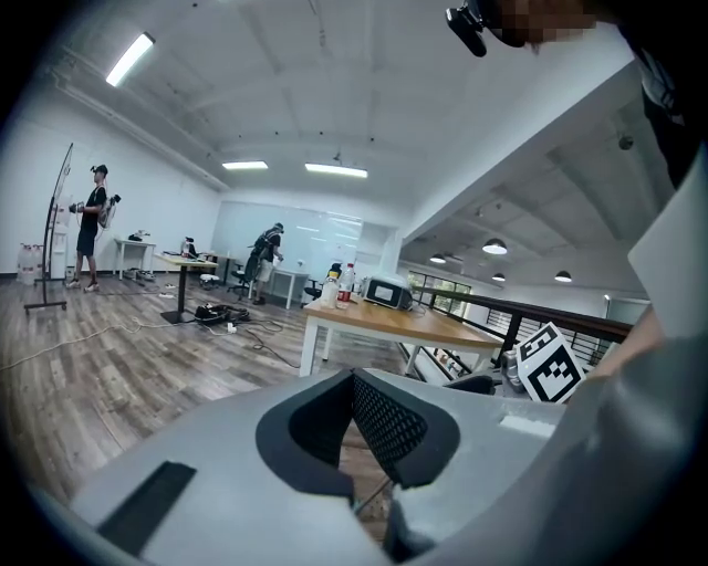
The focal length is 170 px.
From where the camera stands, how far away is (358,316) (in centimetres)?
74.8

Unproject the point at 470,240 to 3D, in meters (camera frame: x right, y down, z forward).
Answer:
(4.644, -1.740, 5.702)

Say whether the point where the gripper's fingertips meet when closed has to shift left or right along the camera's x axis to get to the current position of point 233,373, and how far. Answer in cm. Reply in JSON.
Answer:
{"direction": "left", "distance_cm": 95.7}

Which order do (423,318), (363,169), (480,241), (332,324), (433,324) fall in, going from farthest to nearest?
(480,241), (363,169), (423,318), (433,324), (332,324)

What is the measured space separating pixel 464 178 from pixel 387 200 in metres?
2.730

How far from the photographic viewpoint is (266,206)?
164.79 inches

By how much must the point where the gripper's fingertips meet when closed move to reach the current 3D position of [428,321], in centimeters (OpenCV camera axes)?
(45.4, 17.2, 84.7)

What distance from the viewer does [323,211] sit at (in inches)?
163.58

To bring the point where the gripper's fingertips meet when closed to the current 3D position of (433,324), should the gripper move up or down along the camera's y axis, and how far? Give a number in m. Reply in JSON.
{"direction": "down", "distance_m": 0.177}

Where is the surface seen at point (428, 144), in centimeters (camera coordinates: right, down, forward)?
(148.2, -275.4, 254.3)

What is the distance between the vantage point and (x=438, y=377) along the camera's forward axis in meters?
1.587

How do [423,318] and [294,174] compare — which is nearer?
[423,318]

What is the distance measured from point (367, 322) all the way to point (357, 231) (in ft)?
12.506

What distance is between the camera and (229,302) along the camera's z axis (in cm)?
268.6

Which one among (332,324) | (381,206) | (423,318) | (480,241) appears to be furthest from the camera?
(480,241)

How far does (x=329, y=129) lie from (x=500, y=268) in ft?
26.069

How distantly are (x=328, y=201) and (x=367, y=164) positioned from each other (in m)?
1.392

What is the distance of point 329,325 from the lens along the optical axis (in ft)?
2.359

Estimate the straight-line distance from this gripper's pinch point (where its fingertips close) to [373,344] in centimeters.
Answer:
252.3

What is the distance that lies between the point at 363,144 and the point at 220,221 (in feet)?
15.136

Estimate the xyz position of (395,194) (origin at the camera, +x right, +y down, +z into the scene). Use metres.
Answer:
(1.133, -2.418, 4.075)

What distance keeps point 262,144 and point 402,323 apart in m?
4.797

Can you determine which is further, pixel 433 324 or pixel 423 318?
pixel 423 318

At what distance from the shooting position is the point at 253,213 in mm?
4189

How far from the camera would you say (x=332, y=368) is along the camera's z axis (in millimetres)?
1559

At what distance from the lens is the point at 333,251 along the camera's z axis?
418.9 centimetres
